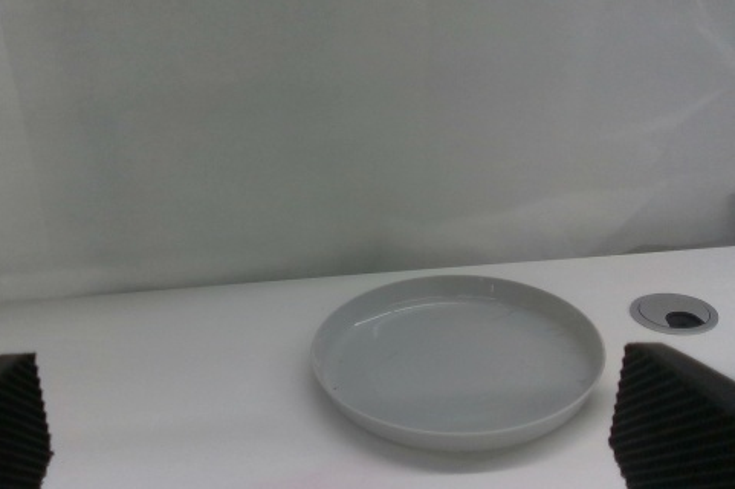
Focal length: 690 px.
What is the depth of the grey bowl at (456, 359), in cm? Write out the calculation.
Real size ≈ 18.3 cm
Edge pixels: (312, 363), (604, 363)
Size in the image = 604 − 312 = 292 px
Depth = focal length × real size ÷ size in the image = 690 × 18.3 ÷ 292 = 43.2 cm
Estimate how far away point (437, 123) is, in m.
0.577
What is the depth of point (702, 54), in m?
0.567
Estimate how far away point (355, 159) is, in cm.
58.8
